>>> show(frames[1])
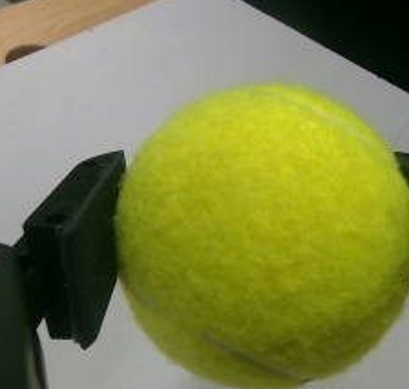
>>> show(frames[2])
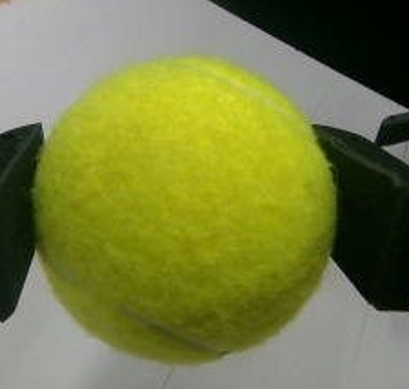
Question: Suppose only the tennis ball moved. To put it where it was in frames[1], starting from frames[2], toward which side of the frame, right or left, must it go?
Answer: right

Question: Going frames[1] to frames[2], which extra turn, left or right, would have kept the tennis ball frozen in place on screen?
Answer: left

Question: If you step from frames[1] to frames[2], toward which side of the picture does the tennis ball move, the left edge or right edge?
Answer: left edge

